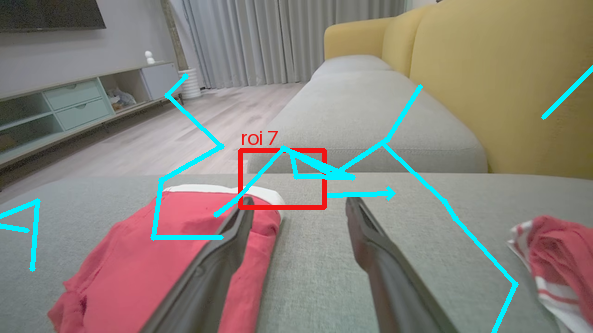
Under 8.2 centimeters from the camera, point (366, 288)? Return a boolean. False
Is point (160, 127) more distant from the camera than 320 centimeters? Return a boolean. False
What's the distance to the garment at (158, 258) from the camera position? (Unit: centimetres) 17.3 centimeters
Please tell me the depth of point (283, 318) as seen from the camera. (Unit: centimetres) 16.0 centimeters
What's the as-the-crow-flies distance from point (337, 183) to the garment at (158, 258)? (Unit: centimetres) 22.9 centimeters
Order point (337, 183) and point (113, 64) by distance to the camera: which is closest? Point (337, 183)
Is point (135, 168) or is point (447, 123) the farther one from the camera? Point (135, 168)
